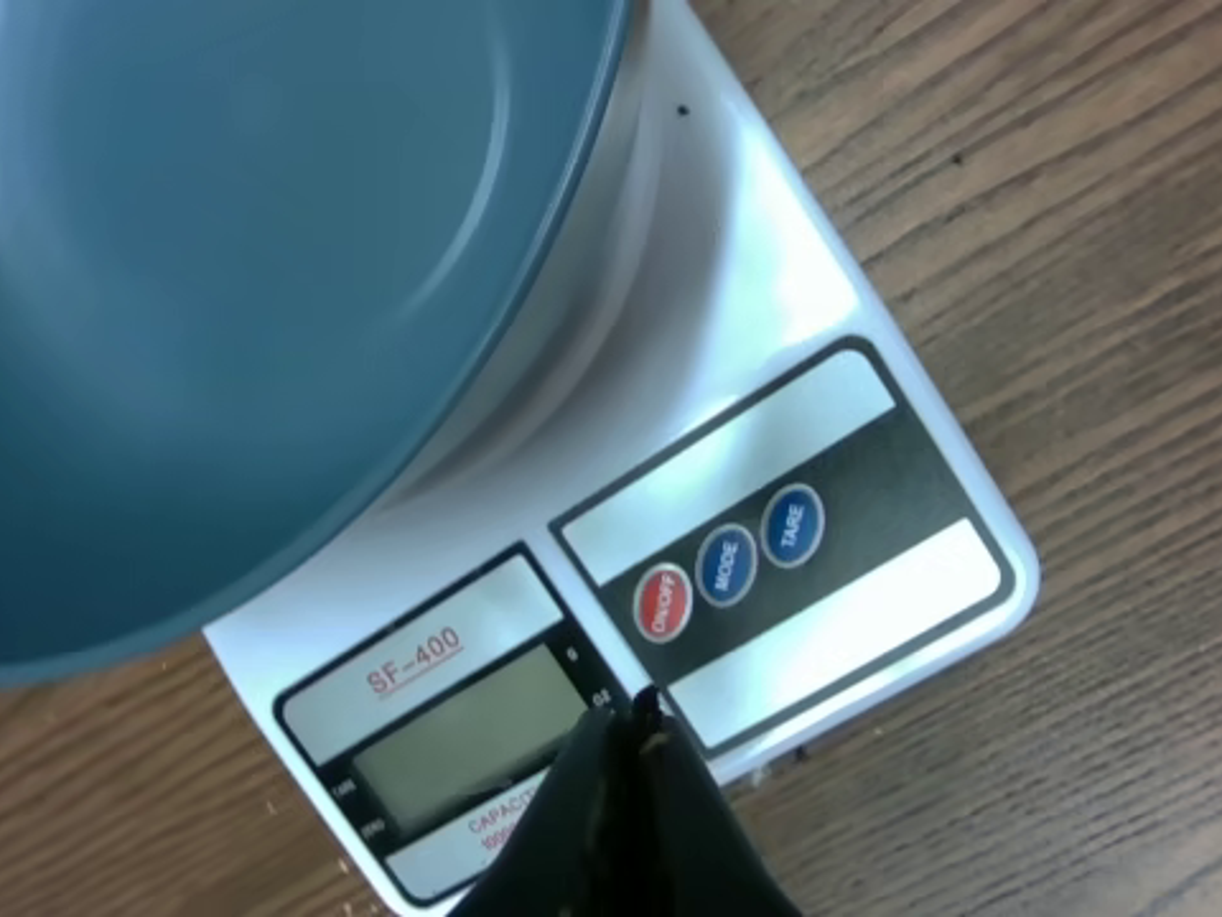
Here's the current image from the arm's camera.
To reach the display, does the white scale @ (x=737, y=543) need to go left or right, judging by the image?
left
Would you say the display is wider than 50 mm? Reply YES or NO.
NO
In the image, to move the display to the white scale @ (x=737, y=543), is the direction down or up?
up
